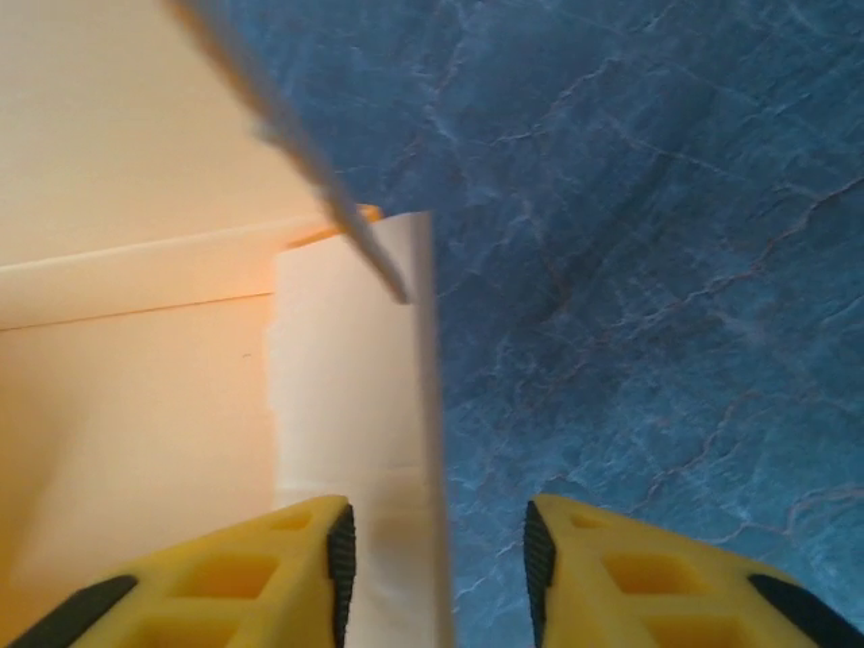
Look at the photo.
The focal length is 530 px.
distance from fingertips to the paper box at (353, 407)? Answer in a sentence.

The distance separating the paper box at (353, 407) from the fingertips is 26 mm.

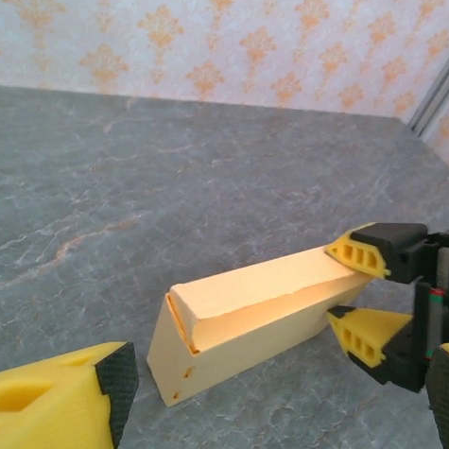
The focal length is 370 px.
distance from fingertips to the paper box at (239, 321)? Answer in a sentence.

The distance separating the paper box at (239, 321) from the fingertips is 130 mm.

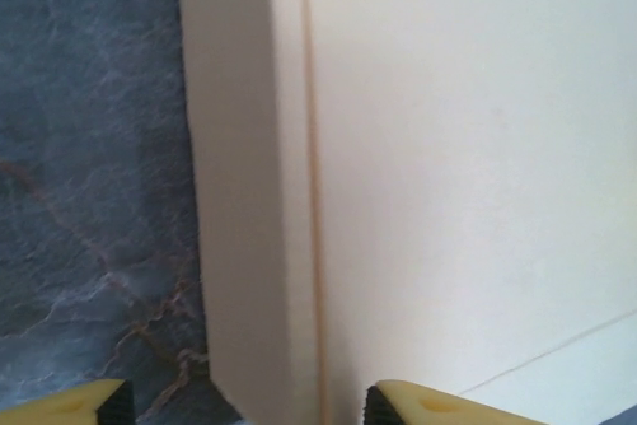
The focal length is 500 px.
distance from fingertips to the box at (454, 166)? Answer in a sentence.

The distance separating the box at (454, 166) from the fingertips is 63 mm.

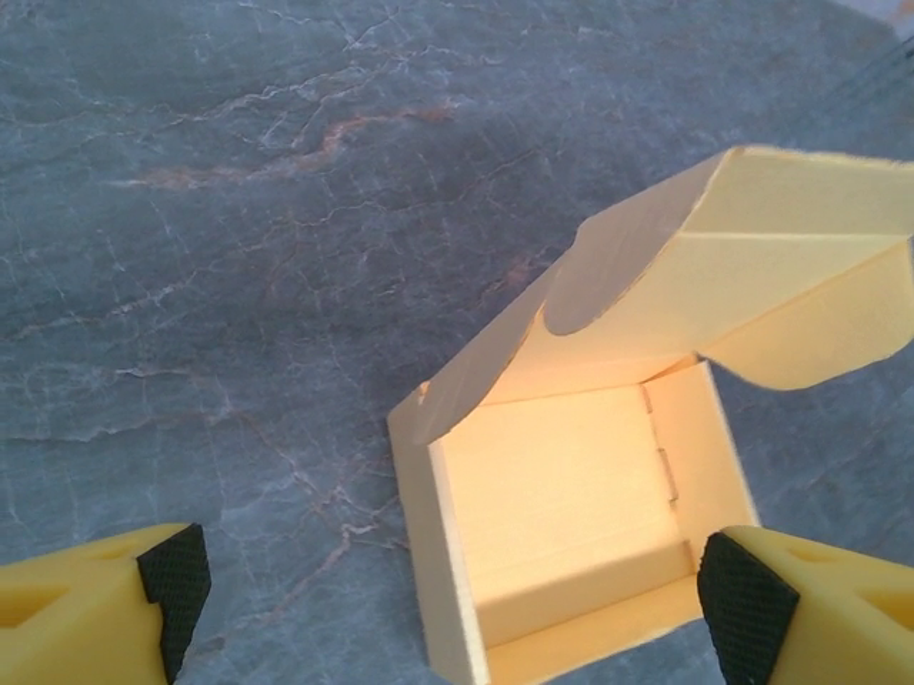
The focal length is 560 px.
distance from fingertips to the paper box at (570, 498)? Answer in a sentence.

The distance separating the paper box at (570, 498) from the fingertips is 181 mm.

